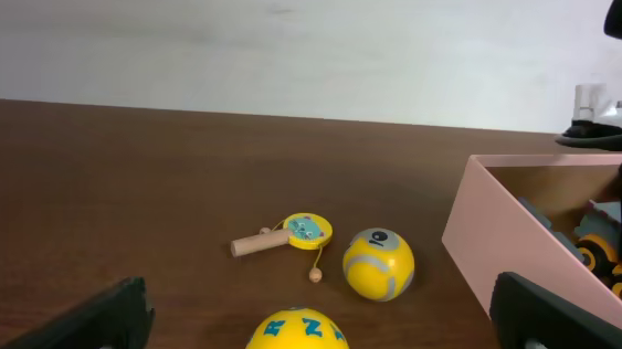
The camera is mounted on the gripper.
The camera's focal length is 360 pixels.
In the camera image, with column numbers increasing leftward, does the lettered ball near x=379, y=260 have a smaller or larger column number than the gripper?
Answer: Smaller
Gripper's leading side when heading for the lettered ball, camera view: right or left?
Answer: Right
